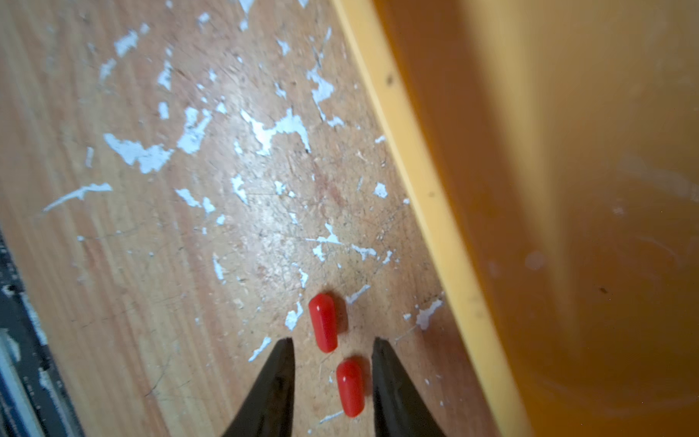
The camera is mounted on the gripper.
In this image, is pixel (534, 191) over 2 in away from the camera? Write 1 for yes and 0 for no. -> 1
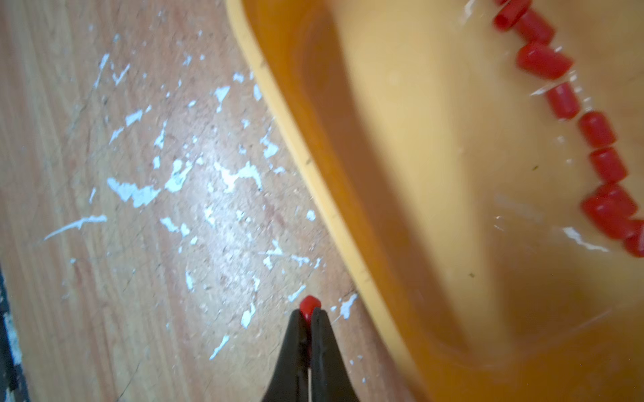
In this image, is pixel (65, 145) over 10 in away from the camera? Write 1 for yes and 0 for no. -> 0
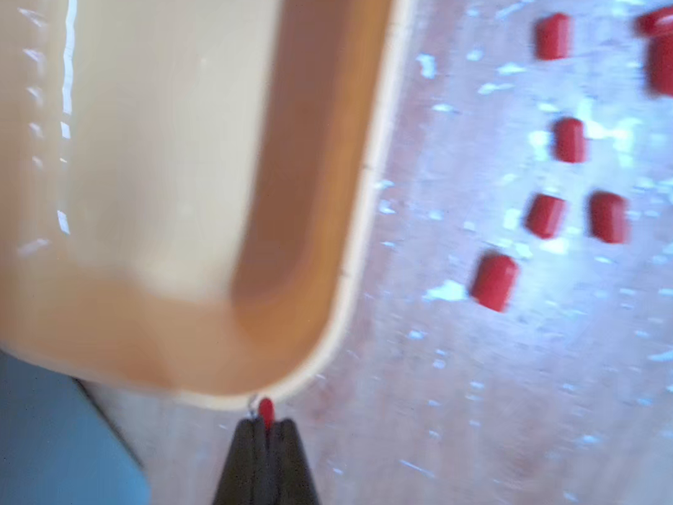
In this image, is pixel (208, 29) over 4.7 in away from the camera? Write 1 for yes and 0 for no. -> 1
